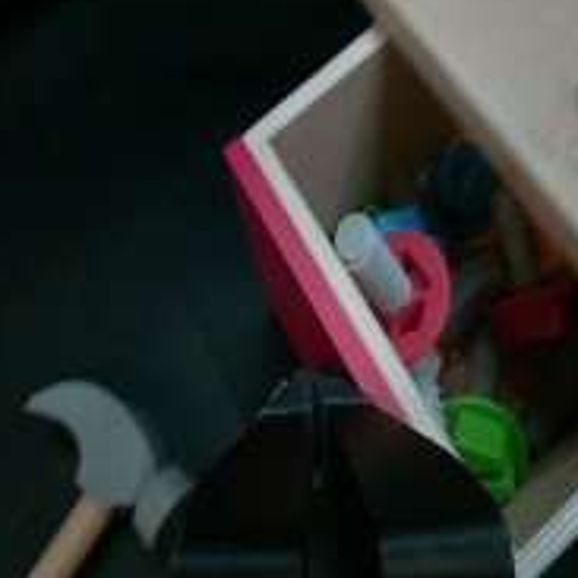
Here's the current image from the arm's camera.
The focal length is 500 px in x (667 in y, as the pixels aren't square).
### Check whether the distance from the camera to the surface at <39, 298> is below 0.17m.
Nope.

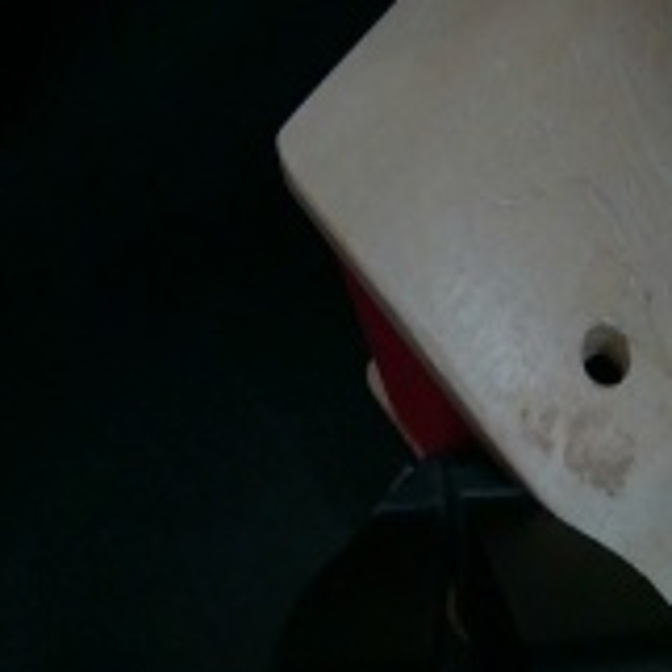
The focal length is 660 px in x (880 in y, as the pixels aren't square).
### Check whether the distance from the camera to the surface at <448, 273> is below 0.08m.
Nope.

